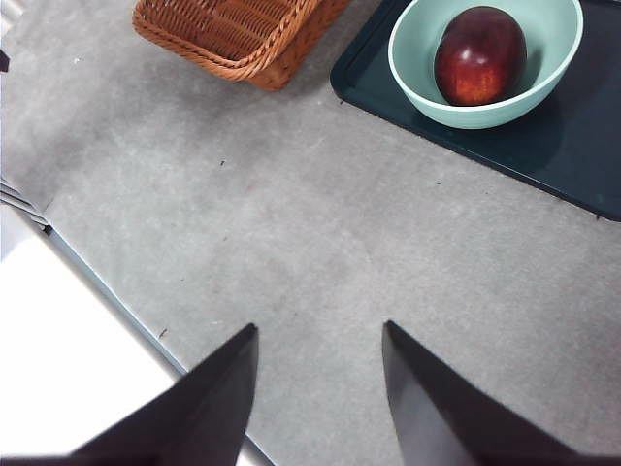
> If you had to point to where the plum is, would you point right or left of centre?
right
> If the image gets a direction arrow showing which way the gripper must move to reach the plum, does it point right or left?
right
